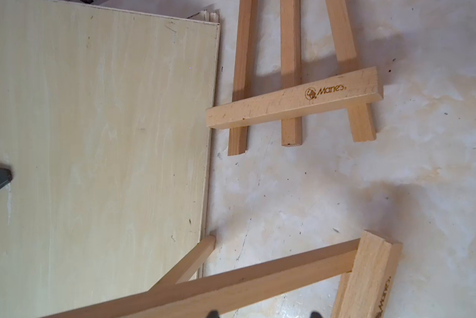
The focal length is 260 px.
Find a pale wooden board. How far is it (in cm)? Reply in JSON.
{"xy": [97, 83], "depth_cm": 34.6}
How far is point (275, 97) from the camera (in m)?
0.26
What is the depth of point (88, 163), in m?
0.35
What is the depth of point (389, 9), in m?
0.25
